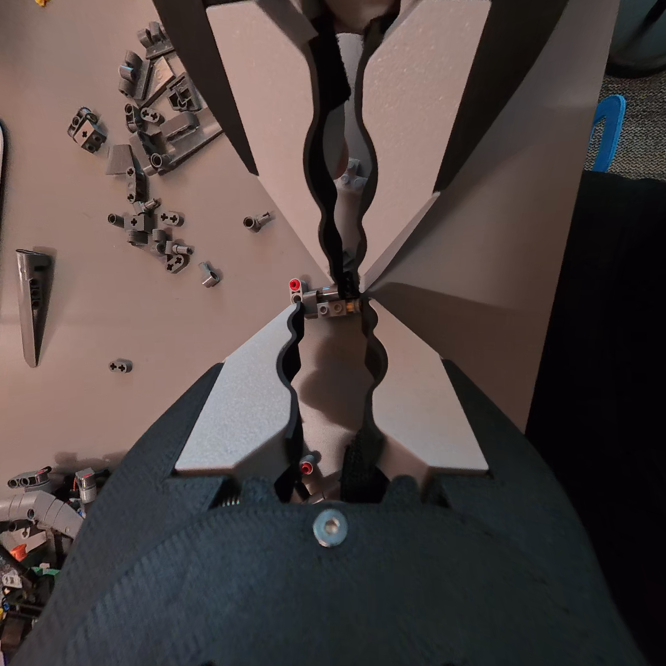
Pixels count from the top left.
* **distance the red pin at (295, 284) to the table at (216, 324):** 61 mm
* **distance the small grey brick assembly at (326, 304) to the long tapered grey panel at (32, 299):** 222 mm
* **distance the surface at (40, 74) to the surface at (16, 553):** 339 mm
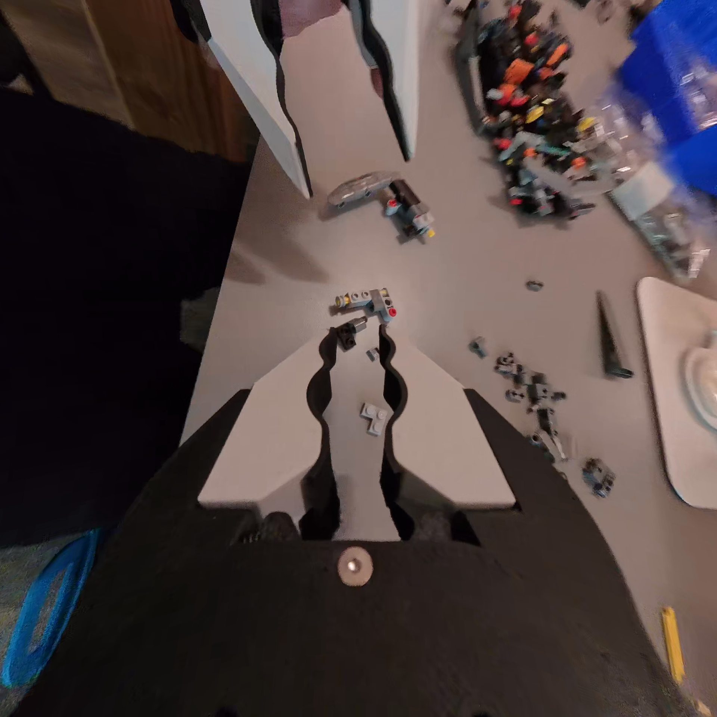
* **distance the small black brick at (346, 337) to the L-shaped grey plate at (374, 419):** 56 mm
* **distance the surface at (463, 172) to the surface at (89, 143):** 331 mm
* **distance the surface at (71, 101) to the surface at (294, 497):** 1476 mm
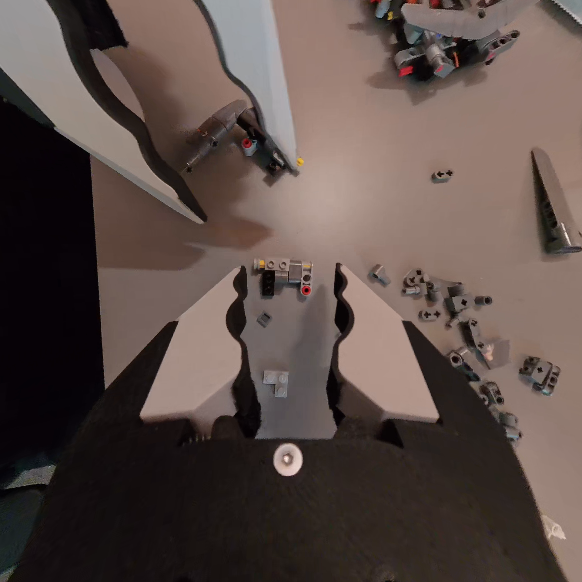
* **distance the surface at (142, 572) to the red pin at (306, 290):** 139 mm
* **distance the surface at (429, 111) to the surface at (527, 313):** 173 mm
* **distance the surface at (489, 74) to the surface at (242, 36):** 232 mm
